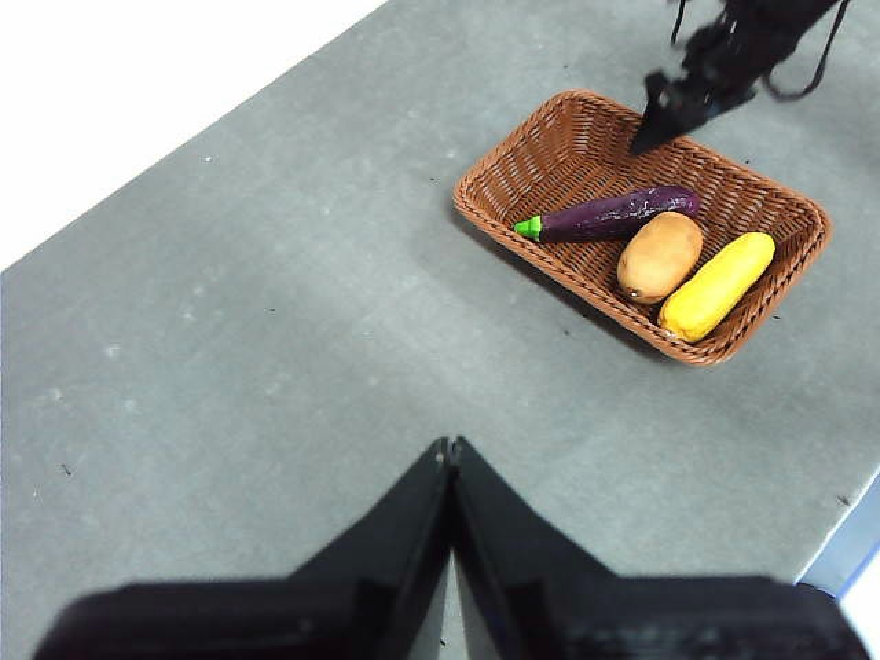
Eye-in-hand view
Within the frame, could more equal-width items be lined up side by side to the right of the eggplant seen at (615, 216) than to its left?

No.

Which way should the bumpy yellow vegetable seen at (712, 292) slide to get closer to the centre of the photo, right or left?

Left.

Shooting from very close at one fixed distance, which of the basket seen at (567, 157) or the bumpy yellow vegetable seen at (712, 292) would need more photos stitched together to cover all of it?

The basket.

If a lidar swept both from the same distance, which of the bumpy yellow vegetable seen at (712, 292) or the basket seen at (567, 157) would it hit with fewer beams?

The bumpy yellow vegetable.

